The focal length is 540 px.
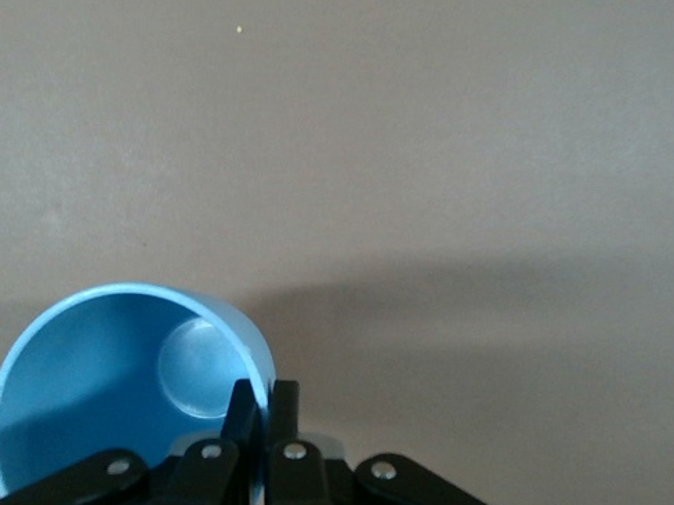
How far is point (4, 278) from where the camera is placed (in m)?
0.283

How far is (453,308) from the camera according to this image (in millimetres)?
318

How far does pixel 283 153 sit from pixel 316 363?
121mm

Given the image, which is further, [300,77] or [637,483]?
[637,483]

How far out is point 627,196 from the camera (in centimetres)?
33.0

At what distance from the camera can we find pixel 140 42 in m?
0.287

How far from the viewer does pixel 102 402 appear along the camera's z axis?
7.17 inches

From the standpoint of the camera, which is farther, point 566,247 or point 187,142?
point 566,247

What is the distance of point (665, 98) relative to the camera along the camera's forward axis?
0.331m

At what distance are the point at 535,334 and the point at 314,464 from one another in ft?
0.790

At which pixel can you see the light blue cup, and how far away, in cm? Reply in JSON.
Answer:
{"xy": [115, 377], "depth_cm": 18.9}

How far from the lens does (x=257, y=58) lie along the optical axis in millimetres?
296

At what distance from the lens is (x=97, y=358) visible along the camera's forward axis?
180mm

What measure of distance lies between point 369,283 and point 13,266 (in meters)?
0.199

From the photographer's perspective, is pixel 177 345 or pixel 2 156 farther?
pixel 2 156

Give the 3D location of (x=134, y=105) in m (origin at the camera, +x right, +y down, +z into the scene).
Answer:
(-0.113, -0.082, 0.288)

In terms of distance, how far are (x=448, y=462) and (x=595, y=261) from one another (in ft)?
0.485

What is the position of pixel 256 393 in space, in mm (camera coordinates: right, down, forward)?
(-22, 37, 142)
